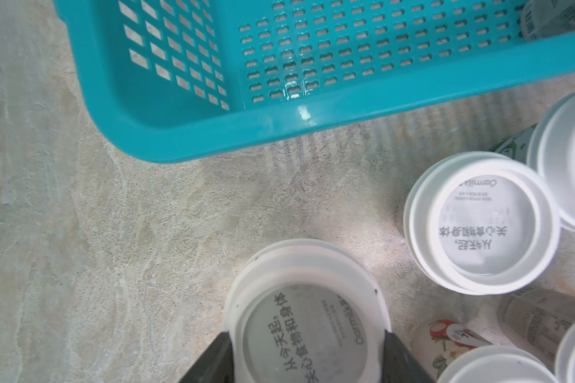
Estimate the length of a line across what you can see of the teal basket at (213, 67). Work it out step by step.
Real span: about 18.8 cm
Opposite edges: (77, 71), (571, 71)
Apparent span = 571 - 77 = 494 px
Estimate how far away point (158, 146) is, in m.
0.095
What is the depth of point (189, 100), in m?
0.139
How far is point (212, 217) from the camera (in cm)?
20.0
